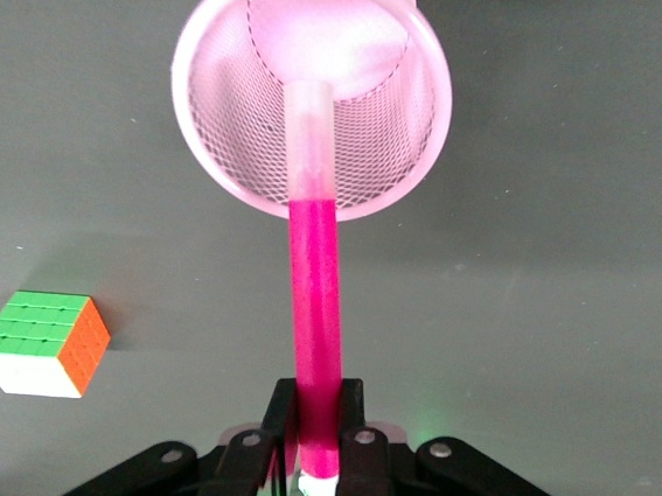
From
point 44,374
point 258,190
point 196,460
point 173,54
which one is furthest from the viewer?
point 44,374

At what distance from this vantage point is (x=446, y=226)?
30.0cm

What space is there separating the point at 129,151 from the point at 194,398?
303 millimetres

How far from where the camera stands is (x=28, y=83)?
249 millimetres

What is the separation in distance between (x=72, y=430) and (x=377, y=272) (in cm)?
45.8

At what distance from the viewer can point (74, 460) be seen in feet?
2.04

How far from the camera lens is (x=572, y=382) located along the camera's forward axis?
421mm

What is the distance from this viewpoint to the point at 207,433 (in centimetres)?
54.4

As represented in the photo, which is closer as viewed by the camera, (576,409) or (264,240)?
(264,240)

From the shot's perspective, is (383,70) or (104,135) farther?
(104,135)

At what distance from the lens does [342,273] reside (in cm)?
33.7

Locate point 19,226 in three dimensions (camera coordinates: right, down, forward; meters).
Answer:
(-0.218, -0.015, 0.324)

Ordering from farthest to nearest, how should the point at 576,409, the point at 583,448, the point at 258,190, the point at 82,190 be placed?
the point at 583,448 → the point at 576,409 → the point at 82,190 → the point at 258,190

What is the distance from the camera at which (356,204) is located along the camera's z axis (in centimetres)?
17.3

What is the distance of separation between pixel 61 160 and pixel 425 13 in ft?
0.75

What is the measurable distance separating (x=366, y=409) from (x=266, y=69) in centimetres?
37.0

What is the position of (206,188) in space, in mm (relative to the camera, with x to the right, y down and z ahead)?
(-79, -38, 291)

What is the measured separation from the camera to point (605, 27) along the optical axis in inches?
8.24

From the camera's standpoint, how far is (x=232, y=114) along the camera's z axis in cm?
18.4

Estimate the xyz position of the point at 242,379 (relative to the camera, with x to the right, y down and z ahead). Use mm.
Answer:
(-88, 131, 452)

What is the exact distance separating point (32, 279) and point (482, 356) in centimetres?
38.1

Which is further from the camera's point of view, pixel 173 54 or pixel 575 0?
pixel 173 54

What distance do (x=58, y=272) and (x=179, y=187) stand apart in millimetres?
143
